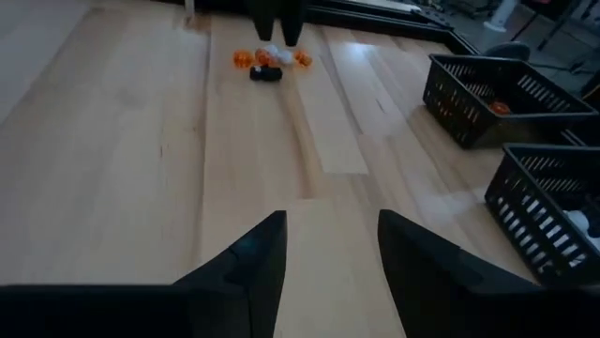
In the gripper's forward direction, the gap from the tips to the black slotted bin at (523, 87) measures 11.6 in.
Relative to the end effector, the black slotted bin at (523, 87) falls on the right.
